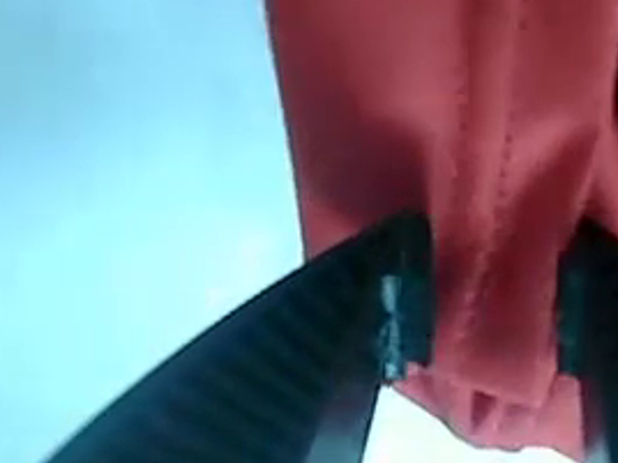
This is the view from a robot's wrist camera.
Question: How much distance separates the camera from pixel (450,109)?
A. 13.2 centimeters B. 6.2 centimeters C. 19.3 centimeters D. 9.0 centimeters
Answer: A.

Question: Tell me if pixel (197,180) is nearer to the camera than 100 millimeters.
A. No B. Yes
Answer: A.

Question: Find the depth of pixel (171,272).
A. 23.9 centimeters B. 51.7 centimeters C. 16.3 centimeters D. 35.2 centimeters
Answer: C.

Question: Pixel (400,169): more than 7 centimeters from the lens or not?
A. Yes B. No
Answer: A.

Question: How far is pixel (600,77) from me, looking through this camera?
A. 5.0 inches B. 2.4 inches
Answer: A.

